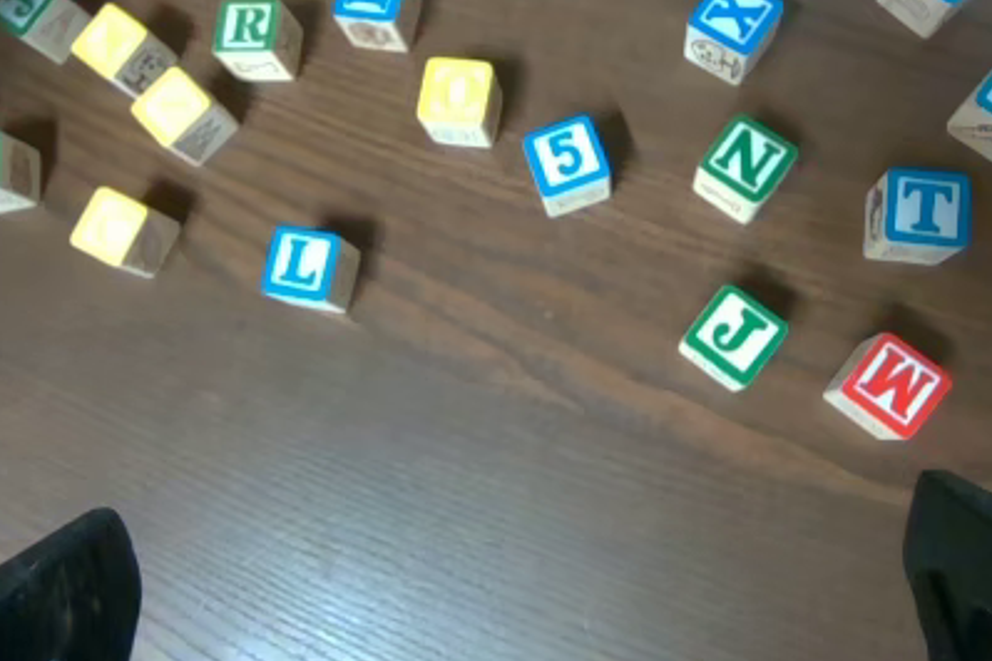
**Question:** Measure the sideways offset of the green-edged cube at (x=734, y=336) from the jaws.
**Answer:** For the green-edged cube at (x=734, y=336): 91 mm right.

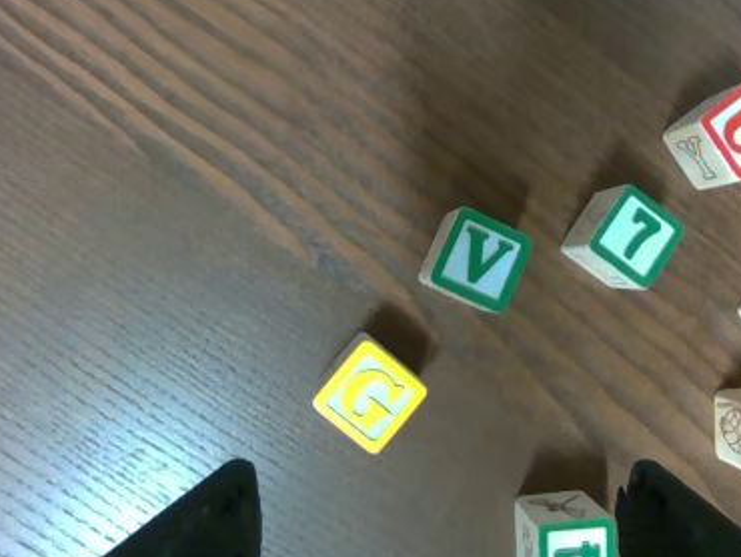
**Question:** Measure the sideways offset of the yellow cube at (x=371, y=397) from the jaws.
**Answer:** For the yellow cube at (x=371, y=397): 22 mm left.

